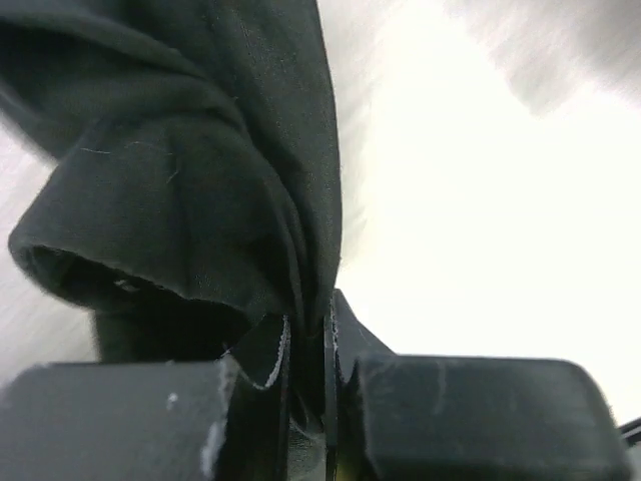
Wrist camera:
the spot at (43, 354) depth from viewpoint	381 millimetres
dist the spot at (423, 31) to the spot at (498, 317)	246 millimetres
range the spot at (432, 285) to the spot at (586, 362)	159 millimetres
lens-to-spot at (586, 362) distance	354 millimetres
estimated depth of the spot at (498, 317)	352 millimetres
the spot at (572, 326) depth value	345 millimetres
closer to viewer the spot at (432, 285) vs the spot at (423, 31)	The spot at (423, 31)
